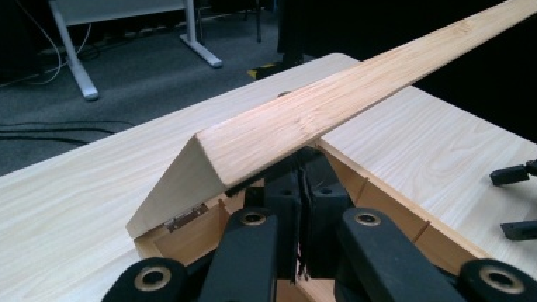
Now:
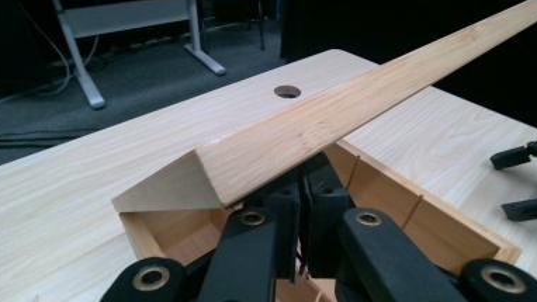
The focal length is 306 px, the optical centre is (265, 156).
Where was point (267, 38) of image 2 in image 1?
[264, 30]
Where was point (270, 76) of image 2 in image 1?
[273, 81]
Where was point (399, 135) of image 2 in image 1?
[402, 148]
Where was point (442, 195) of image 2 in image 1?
[443, 212]
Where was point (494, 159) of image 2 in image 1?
[493, 176]
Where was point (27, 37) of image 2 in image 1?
[17, 24]
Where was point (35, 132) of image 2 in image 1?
[27, 124]
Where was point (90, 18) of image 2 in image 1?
[83, 6]
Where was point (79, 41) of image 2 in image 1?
[71, 29]
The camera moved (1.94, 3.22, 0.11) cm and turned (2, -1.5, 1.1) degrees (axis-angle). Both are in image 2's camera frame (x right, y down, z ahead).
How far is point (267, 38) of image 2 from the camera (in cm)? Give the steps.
Same point in image 1: (264, 30)
Lens distortion: small
With the camera's turn undone = (264, 30) rotated by (-2, 1.5, -1.1) degrees = (270, 42)
Shift in y = 42 - 38 = 4 px, too small to triangulate
Estimated depth ~ 255.4 cm
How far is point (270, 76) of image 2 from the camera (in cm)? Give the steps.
Same point in image 1: (273, 81)
Lens distortion: small
With the camera's turn undone = (273, 81) rotated by (-2, 1.5, -1.1) degrees = (280, 92)
Shift in y = 92 - 76 = 16 px
Pixels from centre = 92 - 156 = -64 px
Depth = (focal length * move down - pixels from centre * move ahead) / shift = (306 * 3.22 - (-64) * 0.11) / 16 = (985.32 - (-7.04)) / 16 = 992.36 / 16 = 62.0 cm
